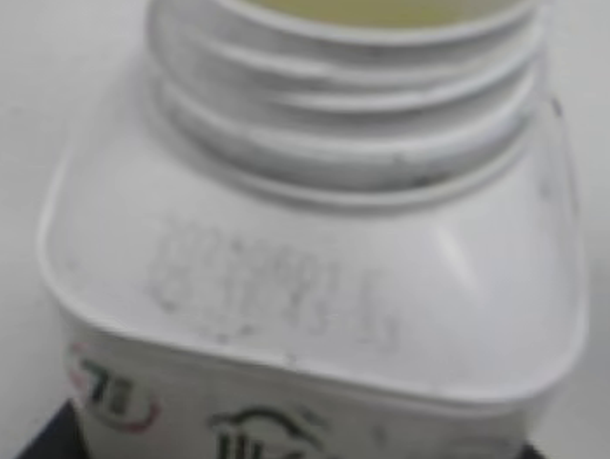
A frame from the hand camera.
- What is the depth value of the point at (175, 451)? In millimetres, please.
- 81 millimetres
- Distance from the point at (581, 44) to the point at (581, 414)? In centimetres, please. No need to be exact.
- 12 centimetres
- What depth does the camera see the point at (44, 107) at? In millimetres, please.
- 225 millimetres
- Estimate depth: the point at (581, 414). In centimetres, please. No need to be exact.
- 17 centimetres
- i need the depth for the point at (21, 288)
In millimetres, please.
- 187 millimetres
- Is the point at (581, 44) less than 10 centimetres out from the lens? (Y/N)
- N
